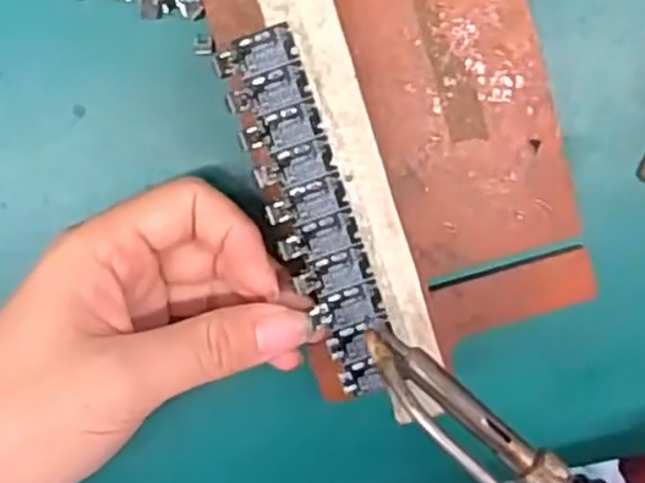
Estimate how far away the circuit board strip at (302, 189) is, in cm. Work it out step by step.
Endpoints: (248, 35), (370, 392)
Physical size: about 10.8 cm
Apparent size = sqrt((370 - 248)^2 + (392 - 35)^2) = 377 px
Focal length: about 800 px
Distance = focal length * physical size / apparent size = 800 * 10.8 / 377 = 22.9 cm
